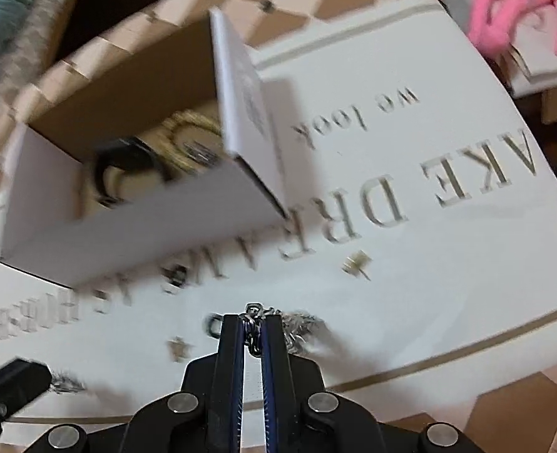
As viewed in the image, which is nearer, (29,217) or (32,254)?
(32,254)

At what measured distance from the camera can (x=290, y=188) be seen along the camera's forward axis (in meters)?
0.226

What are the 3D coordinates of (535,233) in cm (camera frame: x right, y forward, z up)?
(13.3, 16.8, -0.3)

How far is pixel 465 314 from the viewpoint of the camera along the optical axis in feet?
0.550

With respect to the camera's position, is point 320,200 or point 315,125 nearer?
point 320,200

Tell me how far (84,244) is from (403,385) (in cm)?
18.5

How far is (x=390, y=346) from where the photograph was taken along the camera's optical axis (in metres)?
0.175

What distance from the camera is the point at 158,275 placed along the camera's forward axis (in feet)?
0.772

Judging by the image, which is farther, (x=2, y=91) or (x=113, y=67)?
(x=2, y=91)

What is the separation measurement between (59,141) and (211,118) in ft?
0.433

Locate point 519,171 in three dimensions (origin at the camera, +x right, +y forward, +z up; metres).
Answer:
(0.133, 0.182, 0.030)

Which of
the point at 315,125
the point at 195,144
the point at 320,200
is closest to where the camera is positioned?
the point at 320,200

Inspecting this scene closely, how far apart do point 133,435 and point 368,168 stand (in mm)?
186

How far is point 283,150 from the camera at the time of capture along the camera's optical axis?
0.782ft

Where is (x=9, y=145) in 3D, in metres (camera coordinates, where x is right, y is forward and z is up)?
(-0.331, 0.386, 0.101)

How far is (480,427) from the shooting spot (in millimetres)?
145

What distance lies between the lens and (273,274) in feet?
0.688

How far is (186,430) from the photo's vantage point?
0.068 meters

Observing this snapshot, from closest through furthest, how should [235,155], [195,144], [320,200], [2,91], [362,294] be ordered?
[235,155], [362,294], [320,200], [195,144], [2,91]

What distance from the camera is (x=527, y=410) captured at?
0.456 ft

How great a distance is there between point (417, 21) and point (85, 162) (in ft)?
0.962

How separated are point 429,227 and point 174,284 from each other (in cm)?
15.1

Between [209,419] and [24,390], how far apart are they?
145mm
